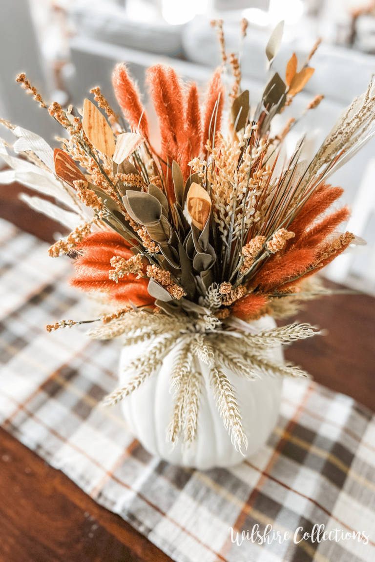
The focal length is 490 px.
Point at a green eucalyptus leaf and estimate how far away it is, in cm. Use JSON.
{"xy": [186, 273], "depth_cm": 59.8}
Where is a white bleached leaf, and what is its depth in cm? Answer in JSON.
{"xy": [52, 210], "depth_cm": 64.3}
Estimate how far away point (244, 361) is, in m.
0.63
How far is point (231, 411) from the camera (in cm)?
55.6
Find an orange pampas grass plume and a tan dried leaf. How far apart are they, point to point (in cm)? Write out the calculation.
Orange pampas grass plume: pixel (169, 118), depth ≈ 56.0 cm
Tan dried leaf: pixel (97, 129), depth ≈ 50.9 cm
Offset in the image plane ≈ 7.8 cm
Depth offset = 56.0 - 50.9 = 5.1 cm
Distance = sqrt(offset in the image plane^2 + depth offset^2) = sqrt(7.8^2 + 5.1^2) = 9.3 cm
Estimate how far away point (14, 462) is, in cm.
80.3
